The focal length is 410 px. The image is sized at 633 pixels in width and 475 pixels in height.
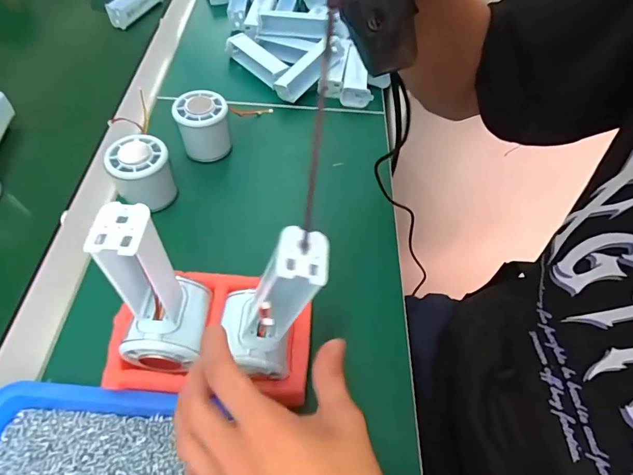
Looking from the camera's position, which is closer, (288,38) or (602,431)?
(602,431)

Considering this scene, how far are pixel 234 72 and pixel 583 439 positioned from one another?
0.589 metres

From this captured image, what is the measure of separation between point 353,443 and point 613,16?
0.899 feet

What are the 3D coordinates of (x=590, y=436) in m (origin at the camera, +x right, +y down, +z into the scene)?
(0.185, 0.134, 0.274)

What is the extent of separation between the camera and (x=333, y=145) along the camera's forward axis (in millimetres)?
540

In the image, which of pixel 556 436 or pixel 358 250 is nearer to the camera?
pixel 556 436

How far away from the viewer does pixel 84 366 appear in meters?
0.343

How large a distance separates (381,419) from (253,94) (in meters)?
0.458

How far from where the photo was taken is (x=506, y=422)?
34.2cm

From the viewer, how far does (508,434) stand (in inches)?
13.23

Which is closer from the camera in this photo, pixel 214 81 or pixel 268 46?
pixel 268 46

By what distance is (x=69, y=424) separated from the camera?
294 mm

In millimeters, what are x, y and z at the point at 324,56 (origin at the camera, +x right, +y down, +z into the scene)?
(10, -236, 530)

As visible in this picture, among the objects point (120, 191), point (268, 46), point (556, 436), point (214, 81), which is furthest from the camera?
point (214, 81)

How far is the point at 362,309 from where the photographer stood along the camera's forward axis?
0.520 meters

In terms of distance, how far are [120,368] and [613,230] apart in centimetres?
33.7

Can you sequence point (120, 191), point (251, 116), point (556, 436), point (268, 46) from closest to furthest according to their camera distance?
point (556, 436)
point (120, 191)
point (251, 116)
point (268, 46)

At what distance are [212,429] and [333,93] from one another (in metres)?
0.444

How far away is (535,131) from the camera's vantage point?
30.8cm

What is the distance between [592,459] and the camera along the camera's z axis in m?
0.272

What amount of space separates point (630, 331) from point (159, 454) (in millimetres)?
318

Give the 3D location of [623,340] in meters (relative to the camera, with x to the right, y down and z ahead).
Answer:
(0.191, 0.064, 0.252)

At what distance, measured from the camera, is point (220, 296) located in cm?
32.7
